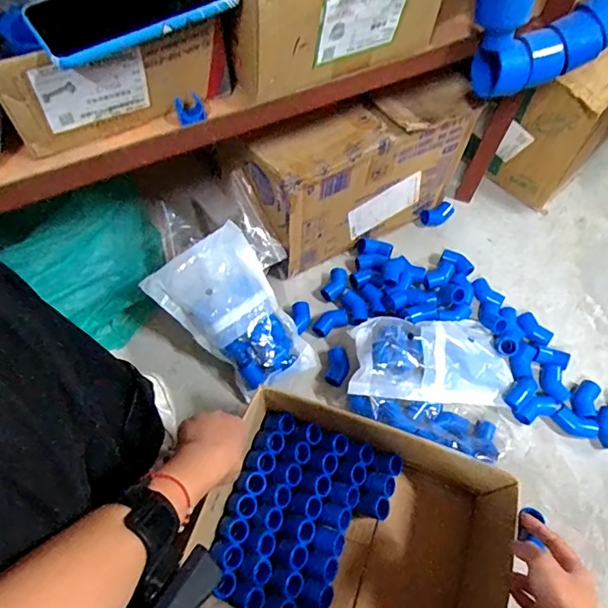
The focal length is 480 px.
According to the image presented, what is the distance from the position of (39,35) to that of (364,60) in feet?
0.990

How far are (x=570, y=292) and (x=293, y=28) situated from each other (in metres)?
0.604

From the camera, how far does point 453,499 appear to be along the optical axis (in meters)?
0.597

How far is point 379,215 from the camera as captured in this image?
761 millimetres

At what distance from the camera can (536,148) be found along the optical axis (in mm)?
744

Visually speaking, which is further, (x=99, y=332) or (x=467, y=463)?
(x=99, y=332)

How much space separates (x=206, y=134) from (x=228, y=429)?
286 mm

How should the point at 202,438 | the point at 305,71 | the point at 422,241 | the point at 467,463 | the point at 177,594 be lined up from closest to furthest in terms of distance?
the point at 177,594, the point at 202,438, the point at 305,71, the point at 467,463, the point at 422,241

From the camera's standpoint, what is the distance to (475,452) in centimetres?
61.0

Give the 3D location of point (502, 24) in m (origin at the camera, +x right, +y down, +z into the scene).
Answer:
(0.205, -0.289, 0.499)

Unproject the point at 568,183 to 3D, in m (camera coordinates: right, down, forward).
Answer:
(0.472, -0.216, 0.864)

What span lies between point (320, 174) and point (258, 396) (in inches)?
10.92

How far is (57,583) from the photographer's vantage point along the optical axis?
0.252 metres

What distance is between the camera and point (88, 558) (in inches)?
10.75

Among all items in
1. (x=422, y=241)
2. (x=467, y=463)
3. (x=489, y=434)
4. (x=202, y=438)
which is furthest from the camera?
(x=422, y=241)

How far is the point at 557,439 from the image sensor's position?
65.9 cm

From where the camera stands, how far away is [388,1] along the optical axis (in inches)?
17.64

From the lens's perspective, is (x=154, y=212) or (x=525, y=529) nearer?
(x=525, y=529)

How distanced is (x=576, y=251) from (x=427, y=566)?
0.555 meters

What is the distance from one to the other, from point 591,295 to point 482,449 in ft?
1.124

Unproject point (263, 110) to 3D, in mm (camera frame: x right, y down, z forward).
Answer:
(-41, -196, 489)

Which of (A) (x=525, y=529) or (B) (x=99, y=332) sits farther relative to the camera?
(B) (x=99, y=332)

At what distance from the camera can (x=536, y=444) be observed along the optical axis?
2.147 ft
